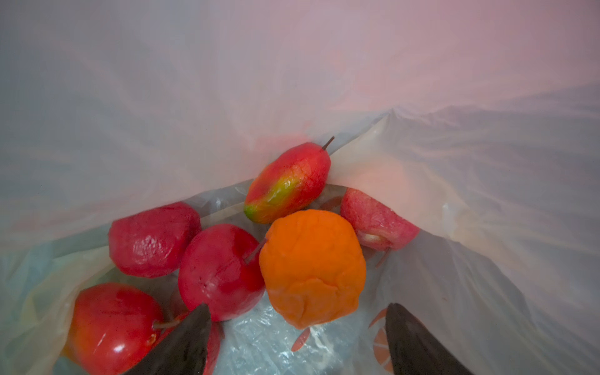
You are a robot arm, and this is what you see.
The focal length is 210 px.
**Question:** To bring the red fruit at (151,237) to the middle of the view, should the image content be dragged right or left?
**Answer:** right

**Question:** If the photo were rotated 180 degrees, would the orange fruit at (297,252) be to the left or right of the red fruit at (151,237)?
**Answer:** left

